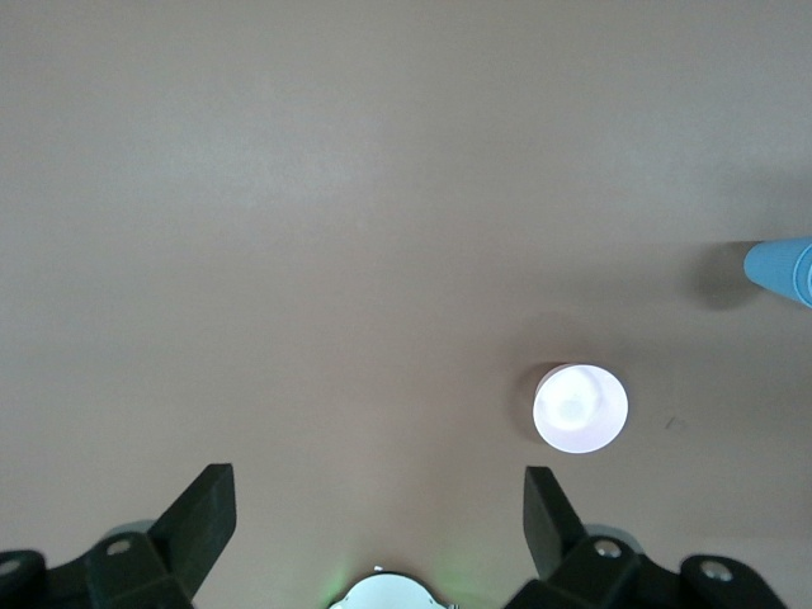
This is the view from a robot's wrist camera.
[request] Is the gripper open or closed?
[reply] The gripper is open.
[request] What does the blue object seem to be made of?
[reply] It looks like it's made of plastic.
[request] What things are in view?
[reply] A blue cup-like object, a round white cup-like object, a white dome-shaped object and black gripper fingers.
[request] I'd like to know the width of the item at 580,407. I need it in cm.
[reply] 12.4 cm
